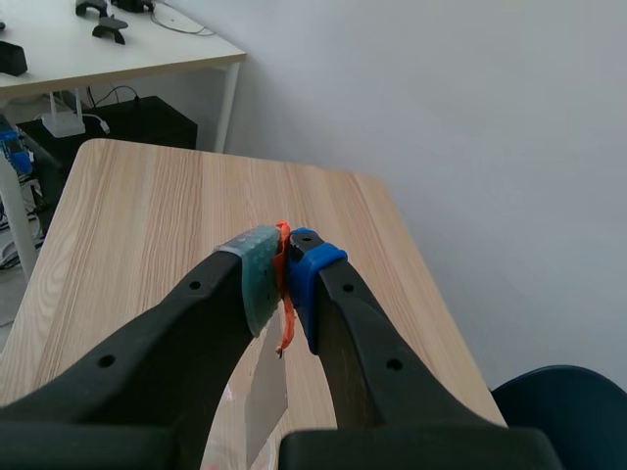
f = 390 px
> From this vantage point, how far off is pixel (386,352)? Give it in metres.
That's 0.068 metres.
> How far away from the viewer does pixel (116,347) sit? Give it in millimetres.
The depth is 66 millimetres.
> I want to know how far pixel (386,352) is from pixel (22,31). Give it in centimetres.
About 115.2 centimetres.
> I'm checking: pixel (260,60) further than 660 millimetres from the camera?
Yes.
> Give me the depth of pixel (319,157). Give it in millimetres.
I'd say 1188 millimetres.
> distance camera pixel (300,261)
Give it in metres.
Pixel (300,261) sits about 0.109 metres away.
